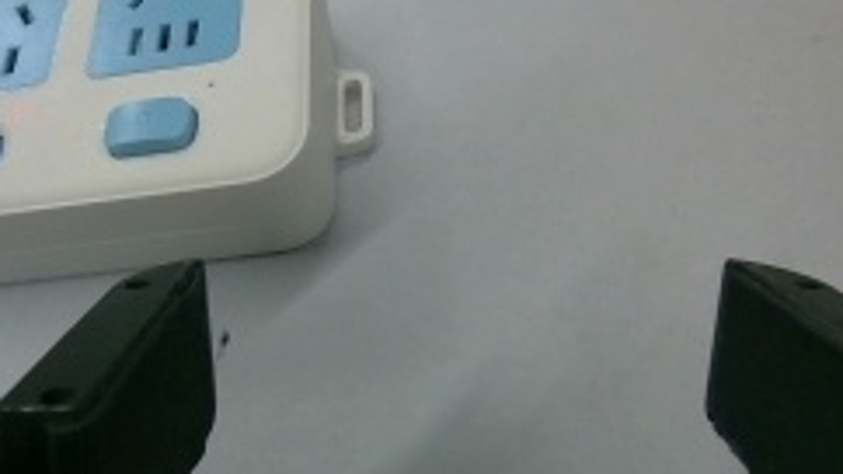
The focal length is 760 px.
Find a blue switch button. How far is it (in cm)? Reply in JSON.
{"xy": [151, 123], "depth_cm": 15.1}
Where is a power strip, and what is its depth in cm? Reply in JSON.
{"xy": [88, 120], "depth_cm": 15.7}
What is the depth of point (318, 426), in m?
0.15
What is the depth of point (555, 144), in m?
0.17
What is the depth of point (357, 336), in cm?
15.8
